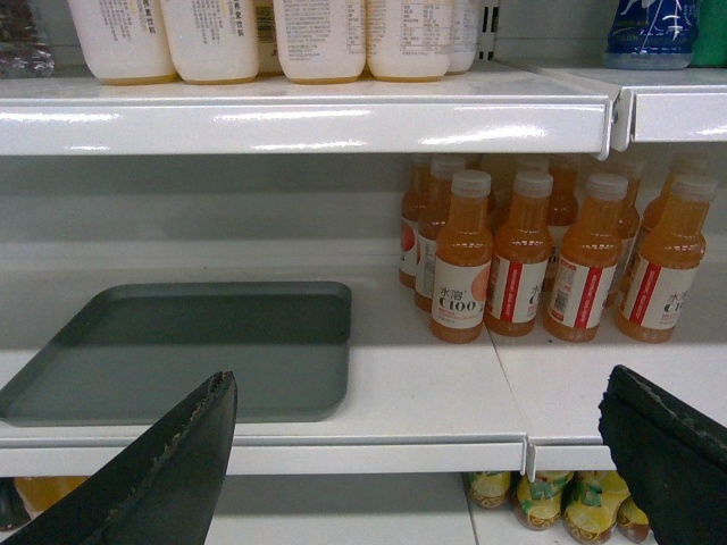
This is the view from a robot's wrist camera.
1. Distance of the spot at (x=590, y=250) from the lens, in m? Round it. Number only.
0.49
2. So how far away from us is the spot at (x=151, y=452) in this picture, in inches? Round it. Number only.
3
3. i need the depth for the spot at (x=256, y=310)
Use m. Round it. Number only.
0.59
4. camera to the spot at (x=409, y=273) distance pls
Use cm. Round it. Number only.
63
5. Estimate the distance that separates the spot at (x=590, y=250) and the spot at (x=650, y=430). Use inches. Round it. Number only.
18
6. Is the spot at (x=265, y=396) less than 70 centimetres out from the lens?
yes
